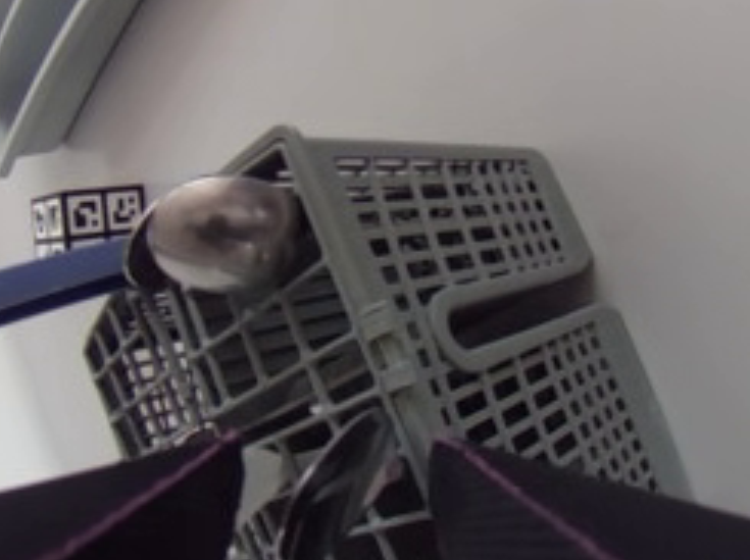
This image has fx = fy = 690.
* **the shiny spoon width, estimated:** 3.6 centimetres
